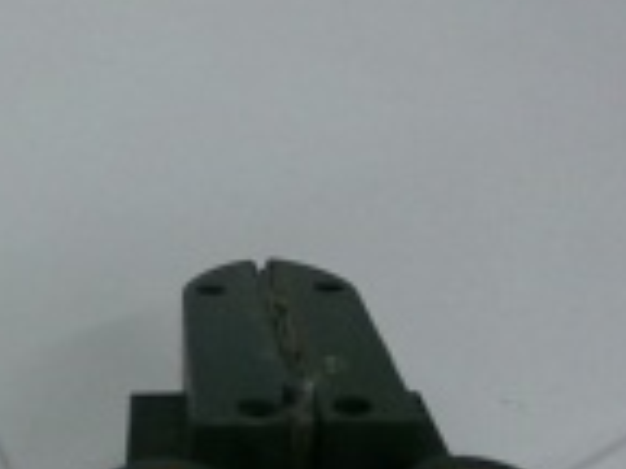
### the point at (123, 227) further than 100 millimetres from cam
yes

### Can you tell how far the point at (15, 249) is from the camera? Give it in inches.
5.0 inches

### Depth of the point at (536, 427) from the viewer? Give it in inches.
4.1 inches

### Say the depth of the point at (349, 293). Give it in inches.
3.8 inches

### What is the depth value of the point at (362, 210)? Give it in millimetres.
142 millimetres

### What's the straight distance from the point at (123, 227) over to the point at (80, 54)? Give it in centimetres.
4.9 centimetres

